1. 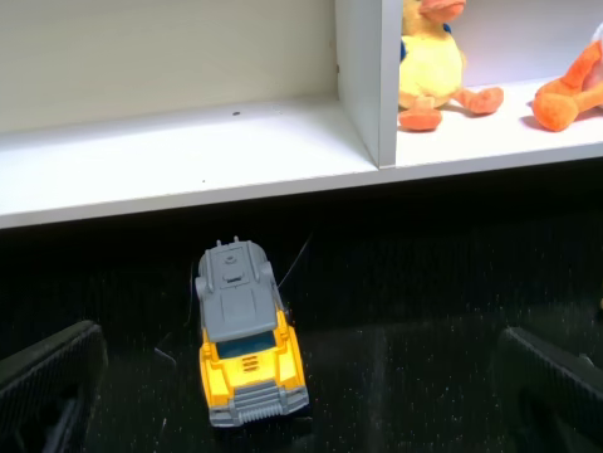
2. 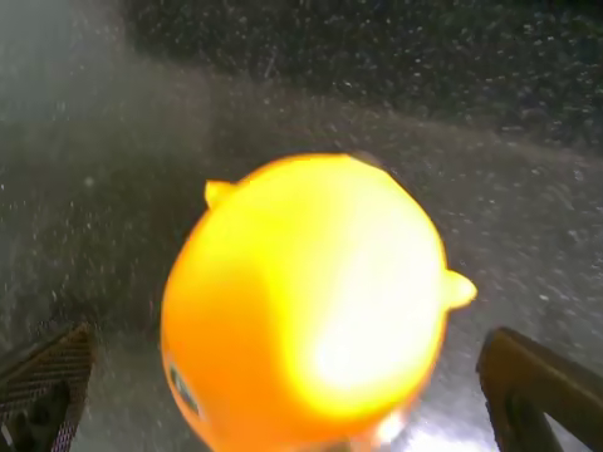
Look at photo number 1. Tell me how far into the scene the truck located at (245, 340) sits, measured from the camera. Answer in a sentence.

From where the picture was taken, the truck located at (245, 340) is about 224 millimeters away.

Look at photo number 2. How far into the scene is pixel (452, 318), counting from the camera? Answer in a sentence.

Seen from the camera, pixel (452, 318) lies at a depth of 200 millimeters.

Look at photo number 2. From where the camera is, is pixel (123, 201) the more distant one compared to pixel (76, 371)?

Yep.

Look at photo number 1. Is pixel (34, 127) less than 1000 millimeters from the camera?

Yep.

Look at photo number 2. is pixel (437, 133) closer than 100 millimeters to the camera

Nope.

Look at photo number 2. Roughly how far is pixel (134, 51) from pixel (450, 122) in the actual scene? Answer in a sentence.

The segment joining pixel (134, 51) and pixel (450, 122) has a length of 194 millimeters.

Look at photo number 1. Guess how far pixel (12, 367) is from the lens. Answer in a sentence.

The depth of pixel (12, 367) is 70 millimeters.

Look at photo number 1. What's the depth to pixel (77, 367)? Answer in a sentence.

Looking through the camera, pixel (77, 367) is about 87 millimeters away.

